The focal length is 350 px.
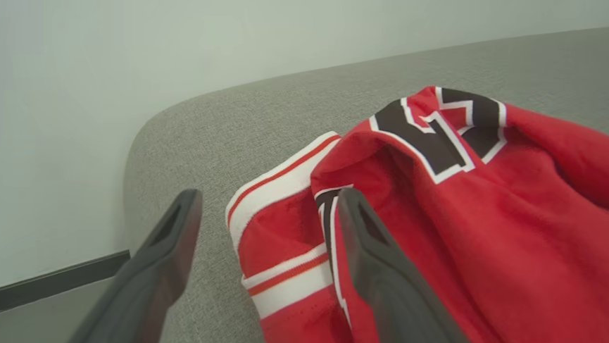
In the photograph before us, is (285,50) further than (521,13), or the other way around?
(521,13)

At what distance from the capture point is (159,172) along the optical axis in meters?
0.26

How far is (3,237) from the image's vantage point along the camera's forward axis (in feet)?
1.49

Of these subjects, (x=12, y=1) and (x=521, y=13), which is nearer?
(x=12, y=1)

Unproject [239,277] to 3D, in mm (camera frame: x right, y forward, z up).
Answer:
(-34, 176, -55)

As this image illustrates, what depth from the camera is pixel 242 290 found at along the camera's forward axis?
17.1 centimetres

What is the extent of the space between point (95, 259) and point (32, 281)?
0.315 feet

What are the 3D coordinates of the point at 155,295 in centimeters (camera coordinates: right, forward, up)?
(-3.2, 7.2, -2.7)

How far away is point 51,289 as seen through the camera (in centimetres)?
49.8

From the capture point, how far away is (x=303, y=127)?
0.870ft

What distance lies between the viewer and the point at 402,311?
7.0 cm

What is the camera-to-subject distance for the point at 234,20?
42.0cm

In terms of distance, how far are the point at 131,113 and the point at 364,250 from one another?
0.43 m

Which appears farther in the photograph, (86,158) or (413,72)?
(86,158)

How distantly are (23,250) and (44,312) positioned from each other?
0.320ft

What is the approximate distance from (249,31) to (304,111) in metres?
0.21

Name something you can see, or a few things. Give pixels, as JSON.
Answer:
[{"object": "jersey", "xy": [501, 248]}]

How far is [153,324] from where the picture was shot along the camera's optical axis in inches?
2.77
